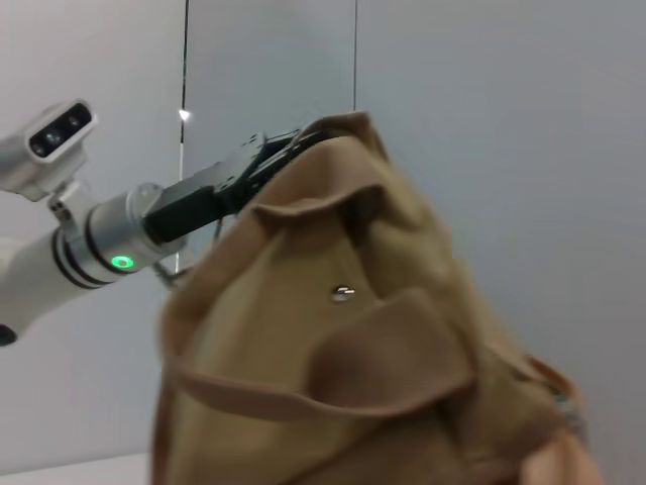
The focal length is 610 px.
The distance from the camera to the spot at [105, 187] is 39.1 inches.
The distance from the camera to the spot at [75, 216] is 17.9 inches.
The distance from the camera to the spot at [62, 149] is 17.7 inches.
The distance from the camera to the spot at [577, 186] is 25.0 inches.
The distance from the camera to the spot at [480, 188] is 27.8 inches.
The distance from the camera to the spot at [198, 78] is 43.0 inches.
